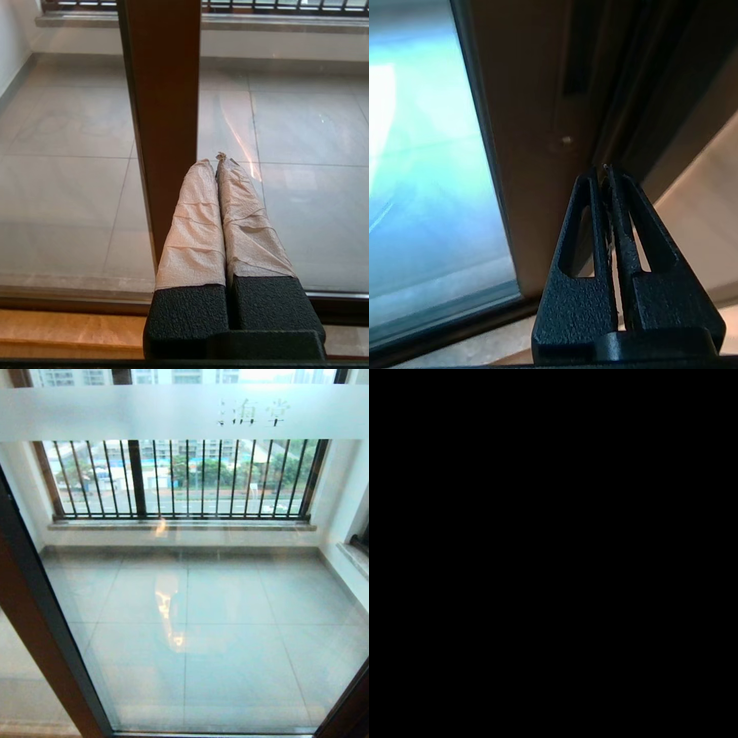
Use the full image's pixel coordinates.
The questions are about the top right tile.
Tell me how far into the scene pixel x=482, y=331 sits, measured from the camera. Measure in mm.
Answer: Roughly 1113 mm
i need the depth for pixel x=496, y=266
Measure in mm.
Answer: Roughly 1221 mm
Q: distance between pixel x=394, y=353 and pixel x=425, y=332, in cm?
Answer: Roughly 10.3 cm
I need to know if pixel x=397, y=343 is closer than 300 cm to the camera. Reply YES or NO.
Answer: YES
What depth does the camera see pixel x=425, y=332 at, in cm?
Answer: Roughly 106.4 cm
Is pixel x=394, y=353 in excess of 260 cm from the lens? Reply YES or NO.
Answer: NO
